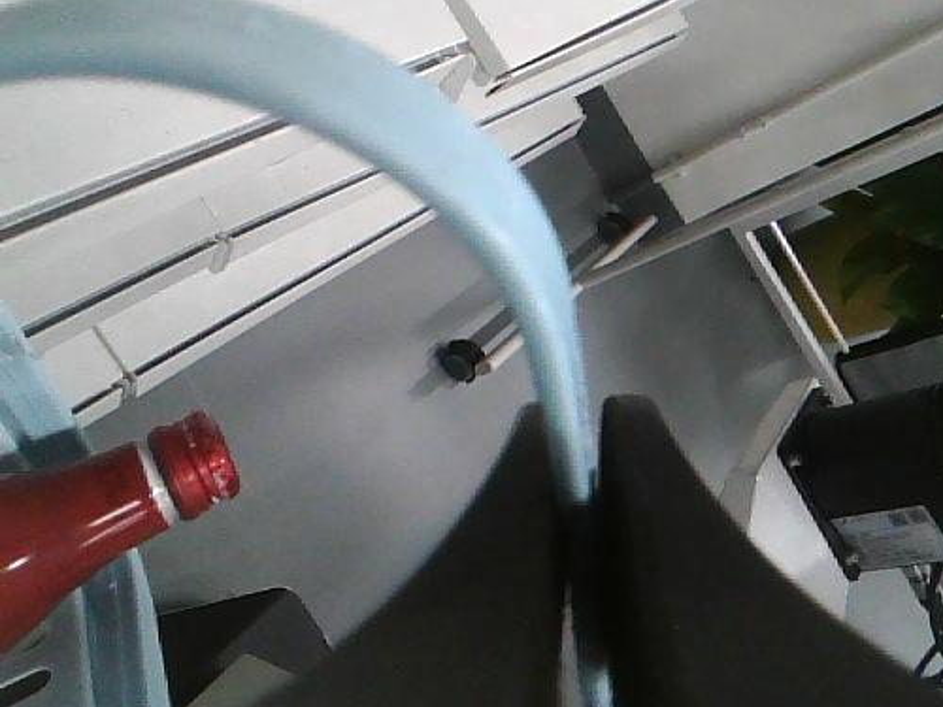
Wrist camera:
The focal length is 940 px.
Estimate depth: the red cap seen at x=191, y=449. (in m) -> Its depth is about 0.276 m.
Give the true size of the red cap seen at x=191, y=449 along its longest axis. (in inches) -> Around 1.0 in long.
